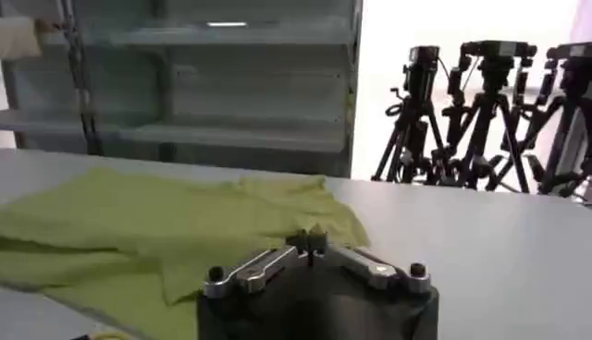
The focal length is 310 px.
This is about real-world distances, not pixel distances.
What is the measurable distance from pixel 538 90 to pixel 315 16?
0.99 m

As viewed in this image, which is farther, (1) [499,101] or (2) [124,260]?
(1) [499,101]

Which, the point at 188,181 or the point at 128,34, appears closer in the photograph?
the point at 188,181

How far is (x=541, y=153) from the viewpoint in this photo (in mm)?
1208

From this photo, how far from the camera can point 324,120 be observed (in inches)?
55.69

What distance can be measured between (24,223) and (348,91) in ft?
3.94

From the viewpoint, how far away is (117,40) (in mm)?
1128

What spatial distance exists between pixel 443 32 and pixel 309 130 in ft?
2.60

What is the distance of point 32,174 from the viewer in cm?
55.9

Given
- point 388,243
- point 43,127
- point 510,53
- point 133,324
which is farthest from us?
point 43,127

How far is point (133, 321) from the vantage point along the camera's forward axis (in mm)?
243

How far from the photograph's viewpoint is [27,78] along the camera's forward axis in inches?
64.15

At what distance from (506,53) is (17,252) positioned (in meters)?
1.33

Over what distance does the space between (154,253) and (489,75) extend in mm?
1204

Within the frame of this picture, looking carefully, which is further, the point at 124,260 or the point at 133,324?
the point at 124,260

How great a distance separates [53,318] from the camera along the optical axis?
0.25 meters

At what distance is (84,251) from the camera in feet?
1.09

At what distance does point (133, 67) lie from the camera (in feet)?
4.21

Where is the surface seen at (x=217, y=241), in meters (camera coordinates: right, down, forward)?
(-0.096, 0.077, 0.358)

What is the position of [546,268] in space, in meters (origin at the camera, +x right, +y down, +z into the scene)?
(0.260, 0.097, 0.319)

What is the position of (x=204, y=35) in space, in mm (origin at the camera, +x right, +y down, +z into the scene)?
(-325, -480, 1043)

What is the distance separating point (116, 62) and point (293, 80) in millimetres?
720

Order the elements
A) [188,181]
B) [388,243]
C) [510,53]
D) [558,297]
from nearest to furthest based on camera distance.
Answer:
[558,297] < [388,243] < [188,181] < [510,53]
